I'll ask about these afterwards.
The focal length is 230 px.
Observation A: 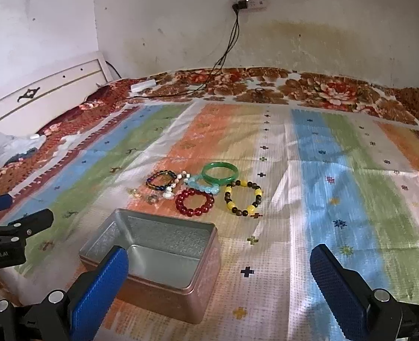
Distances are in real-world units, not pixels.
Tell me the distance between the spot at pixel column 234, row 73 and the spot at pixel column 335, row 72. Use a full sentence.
Between the spot at pixel column 234, row 73 and the spot at pixel column 335, row 72, the distance is 533 mm.

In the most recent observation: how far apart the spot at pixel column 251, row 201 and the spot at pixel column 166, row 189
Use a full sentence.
Measured point to point, the spot at pixel column 251, row 201 and the spot at pixel column 166, row 189 are 162 mm apart.

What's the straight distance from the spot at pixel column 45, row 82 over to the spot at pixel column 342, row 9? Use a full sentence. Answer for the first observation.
Measured point to point, the spot at pixel column 45, row 82 and the spot at pixel column 342, row 9 are 1547 mm apart.

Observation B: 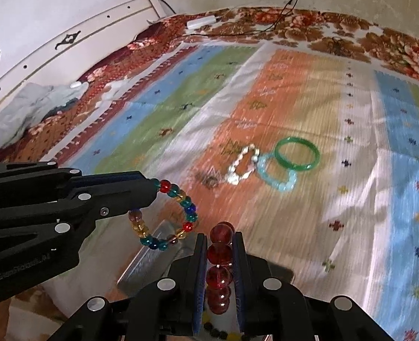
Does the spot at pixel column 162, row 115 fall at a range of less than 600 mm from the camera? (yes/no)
yes

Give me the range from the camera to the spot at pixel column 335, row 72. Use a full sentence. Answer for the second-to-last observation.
The spot at pixel column 335, row 72 sits 971 mm from the camera.

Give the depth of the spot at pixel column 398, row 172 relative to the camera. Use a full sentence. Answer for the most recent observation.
The range from the camera to the spot at pixel column 398, row 172 is 277 mm.

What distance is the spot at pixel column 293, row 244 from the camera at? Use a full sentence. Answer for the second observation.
The camera is separated from the spot at pixel column 293, row 244 by 251 mm.

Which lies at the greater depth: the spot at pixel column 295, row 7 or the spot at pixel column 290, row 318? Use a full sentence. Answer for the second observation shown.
Of the two, the spot at pixel column 295, row 7 and the spot at pixel column 290, row 318, the farther is the spot at pixel column 295, row 7.

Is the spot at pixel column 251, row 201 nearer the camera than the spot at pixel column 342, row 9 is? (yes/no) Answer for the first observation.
yes

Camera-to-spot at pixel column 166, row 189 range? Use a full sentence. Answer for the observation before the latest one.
Measured from the camera, the spot at pixel column 166, row 189 is 431 mm away.

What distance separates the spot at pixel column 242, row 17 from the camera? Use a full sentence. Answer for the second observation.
From the lens, the spot at pixel column 242, row 17 is about 893 mm away.

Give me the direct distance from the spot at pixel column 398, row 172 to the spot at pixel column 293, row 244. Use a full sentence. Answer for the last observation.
The distance from the spot at pixel column 398, row 172 to the spot at pixel column 293, row 244 is 223 mm.

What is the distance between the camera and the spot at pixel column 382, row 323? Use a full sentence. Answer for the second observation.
From where the picture was taken, the spot at pixel column 382, row 323 is about 155 mm away.

